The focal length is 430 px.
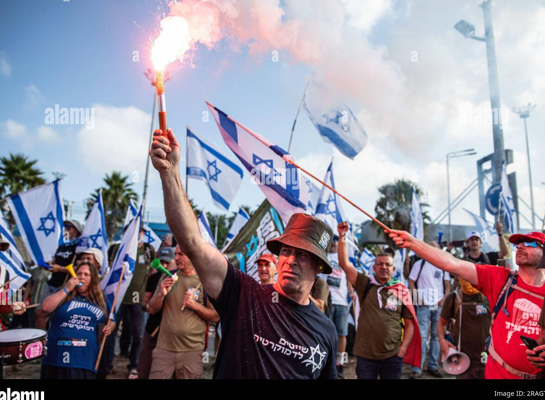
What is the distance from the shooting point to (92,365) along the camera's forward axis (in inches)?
191

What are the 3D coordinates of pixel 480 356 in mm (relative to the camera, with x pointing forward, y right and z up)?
(5688, 2763, -2082)

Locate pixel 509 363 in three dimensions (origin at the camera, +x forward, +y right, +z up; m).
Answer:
(3.76, 2.08, -1.44)

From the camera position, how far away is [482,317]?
5.88 meters

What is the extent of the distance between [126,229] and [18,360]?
368cm

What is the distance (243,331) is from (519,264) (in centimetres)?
294

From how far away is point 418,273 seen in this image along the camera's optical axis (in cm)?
890

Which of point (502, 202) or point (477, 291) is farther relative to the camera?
point (502, 202)

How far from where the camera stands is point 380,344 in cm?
534

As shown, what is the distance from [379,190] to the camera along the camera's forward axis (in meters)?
40.0

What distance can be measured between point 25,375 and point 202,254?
702 cm

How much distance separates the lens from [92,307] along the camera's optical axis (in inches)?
198

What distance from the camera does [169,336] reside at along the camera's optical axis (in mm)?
5409

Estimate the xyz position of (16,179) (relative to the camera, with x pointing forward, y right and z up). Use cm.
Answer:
(3236, -1915, 156)

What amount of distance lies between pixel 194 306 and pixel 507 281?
11.6 feet

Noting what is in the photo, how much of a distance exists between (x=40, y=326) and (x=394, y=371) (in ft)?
15.0

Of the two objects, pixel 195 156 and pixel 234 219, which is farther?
pixel 234 219

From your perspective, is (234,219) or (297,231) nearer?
(297,231)

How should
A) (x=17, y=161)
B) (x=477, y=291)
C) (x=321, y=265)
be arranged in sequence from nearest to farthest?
1. (x=321, y=265)
2. (x=477, y=291)
3. (x=17, y=161)

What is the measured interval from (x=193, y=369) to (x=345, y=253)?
7.84ft

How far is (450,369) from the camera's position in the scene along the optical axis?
532cm

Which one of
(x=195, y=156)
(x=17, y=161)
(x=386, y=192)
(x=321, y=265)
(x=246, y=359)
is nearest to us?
(x=246, y=359)

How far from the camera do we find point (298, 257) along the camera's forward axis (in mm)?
2726
